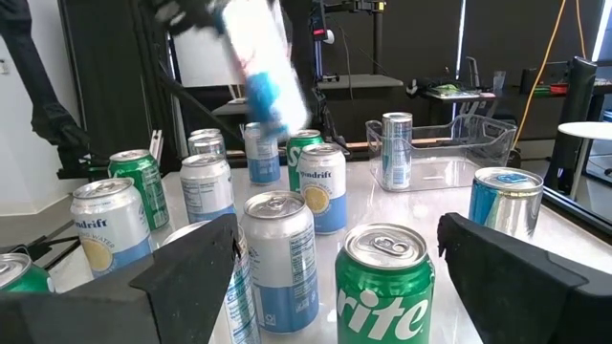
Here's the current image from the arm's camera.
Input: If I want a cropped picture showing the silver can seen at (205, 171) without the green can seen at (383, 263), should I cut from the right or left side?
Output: right
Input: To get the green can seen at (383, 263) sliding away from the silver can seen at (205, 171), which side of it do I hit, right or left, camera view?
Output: left
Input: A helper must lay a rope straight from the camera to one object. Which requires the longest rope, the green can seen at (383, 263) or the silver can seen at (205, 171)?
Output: the silver can
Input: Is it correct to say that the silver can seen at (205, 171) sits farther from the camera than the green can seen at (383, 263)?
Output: yes
